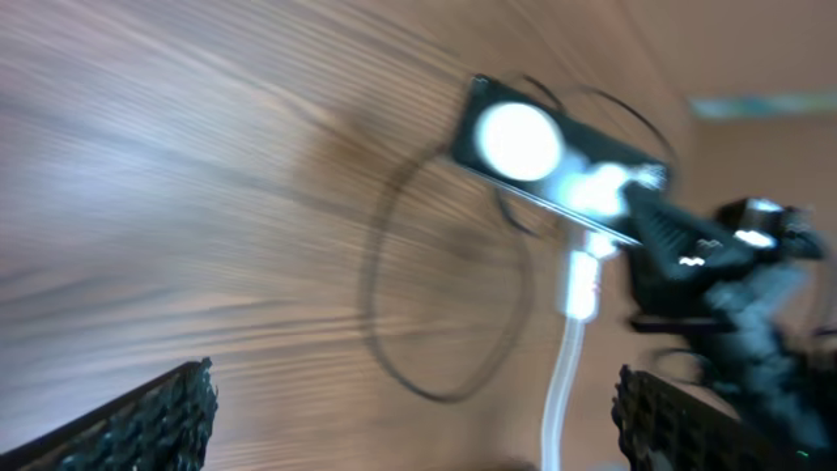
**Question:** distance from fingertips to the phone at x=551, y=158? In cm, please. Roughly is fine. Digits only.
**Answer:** 23

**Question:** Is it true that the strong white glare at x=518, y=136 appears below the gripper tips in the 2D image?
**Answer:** no

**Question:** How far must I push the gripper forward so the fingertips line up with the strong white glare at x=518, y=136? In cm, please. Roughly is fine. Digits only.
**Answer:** 22

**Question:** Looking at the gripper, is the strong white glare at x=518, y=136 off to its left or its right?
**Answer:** right

